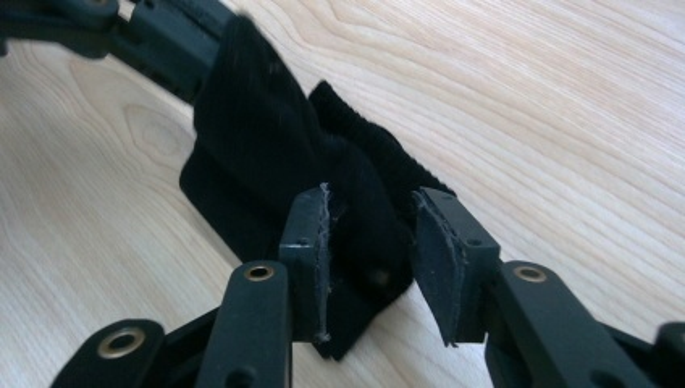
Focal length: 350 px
1. Please give distance of the spot at (139, 270) from the spot at (277, 170).
A. 9.0 centimetres
B. 18.7 centimetres
A
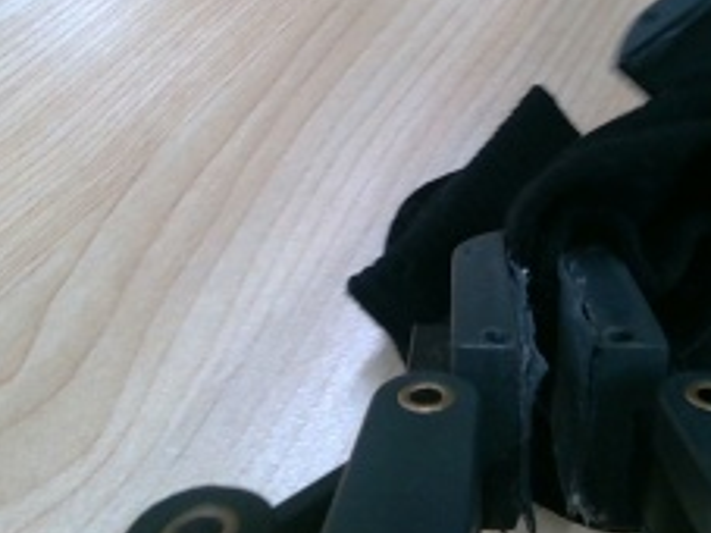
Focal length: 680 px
2. Please give distance of the spot at (421, 355) from the spot at (593, 161).
A. 0.7 centimetres
B. 1.6 centimetres
C. 0.3 centimetres
D. 3.4 centimetres
D
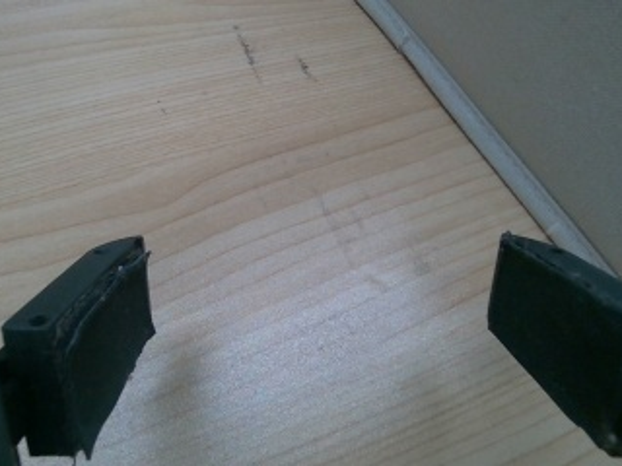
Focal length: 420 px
3. Please give distance of the spot at (407, 348) from the spot at (238, 257).
A. 11.7 centimetres
B. 23.4 centimetres
C. 2.9 centimetres
D. 5.9 centimetres
D
